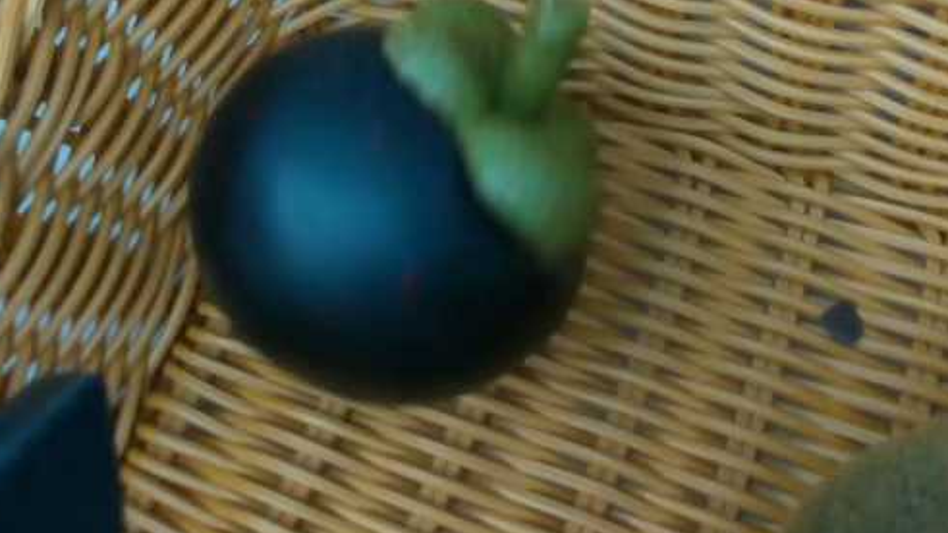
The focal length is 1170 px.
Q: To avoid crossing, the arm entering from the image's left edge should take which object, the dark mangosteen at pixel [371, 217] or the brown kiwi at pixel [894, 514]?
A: the dark mangosteen
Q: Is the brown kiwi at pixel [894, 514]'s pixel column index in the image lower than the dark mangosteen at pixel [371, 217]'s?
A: no
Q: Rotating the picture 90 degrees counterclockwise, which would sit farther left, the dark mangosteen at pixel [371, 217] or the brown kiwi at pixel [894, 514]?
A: the dark mangosteen
